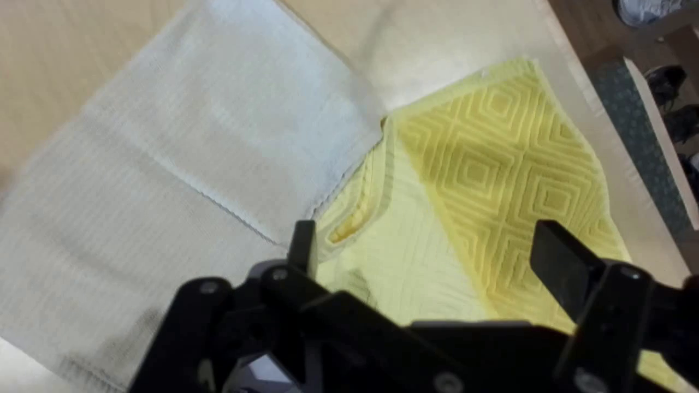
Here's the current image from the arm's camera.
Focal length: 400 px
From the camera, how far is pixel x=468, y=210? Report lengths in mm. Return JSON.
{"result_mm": 391}
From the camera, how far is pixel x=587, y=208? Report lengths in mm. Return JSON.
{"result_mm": 402}
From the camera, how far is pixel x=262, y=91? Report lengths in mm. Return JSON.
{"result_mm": 359}
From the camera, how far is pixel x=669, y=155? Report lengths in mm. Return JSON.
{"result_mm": 847}
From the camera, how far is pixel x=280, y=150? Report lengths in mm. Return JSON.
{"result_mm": 359}
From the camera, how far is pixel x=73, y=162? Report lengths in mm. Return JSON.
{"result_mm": 329}
